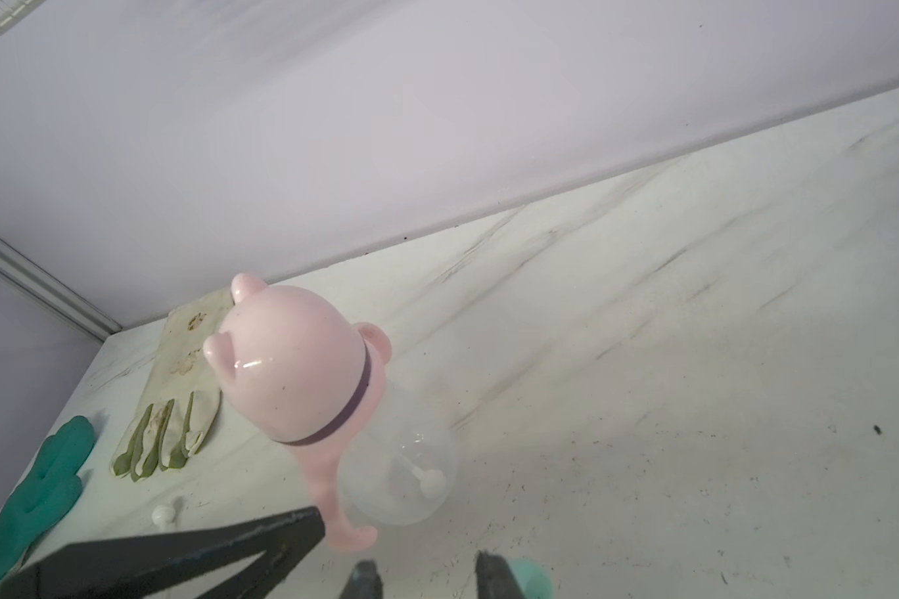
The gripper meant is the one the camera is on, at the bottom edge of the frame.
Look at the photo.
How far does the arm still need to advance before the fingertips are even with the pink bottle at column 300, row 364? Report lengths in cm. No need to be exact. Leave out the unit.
11
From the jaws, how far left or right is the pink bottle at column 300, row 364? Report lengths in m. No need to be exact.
left 0.06
